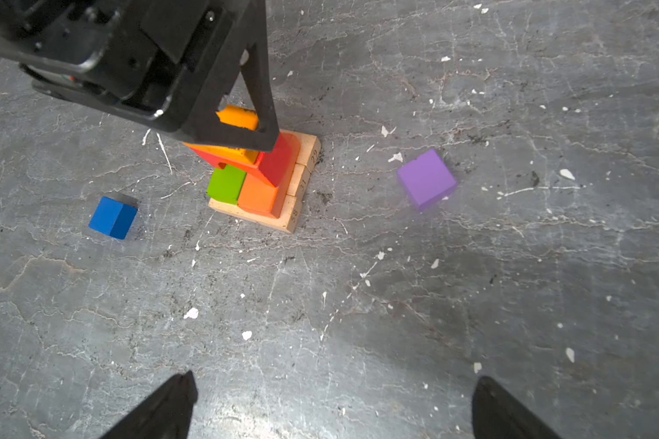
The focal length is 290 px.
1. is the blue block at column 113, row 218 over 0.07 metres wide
no
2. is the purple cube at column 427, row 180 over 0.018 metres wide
yes
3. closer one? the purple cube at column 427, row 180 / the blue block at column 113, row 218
The purple cube sits closer.
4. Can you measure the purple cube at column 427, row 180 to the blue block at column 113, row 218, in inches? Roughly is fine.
~11 inches
